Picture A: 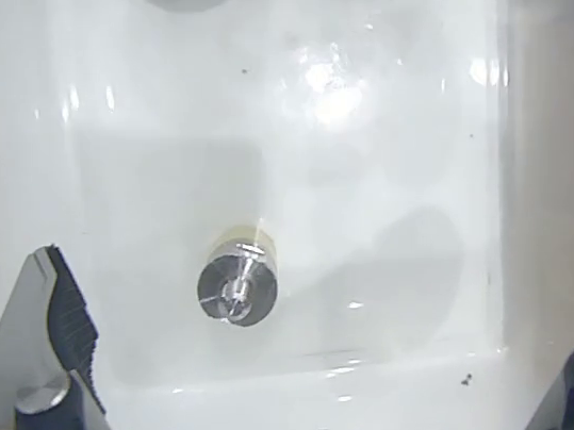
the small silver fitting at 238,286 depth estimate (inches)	6.0
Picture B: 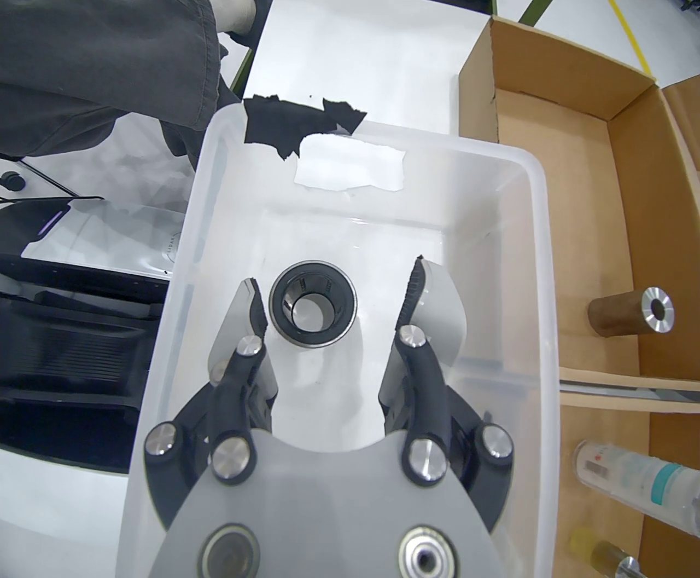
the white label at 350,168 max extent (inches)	2.8
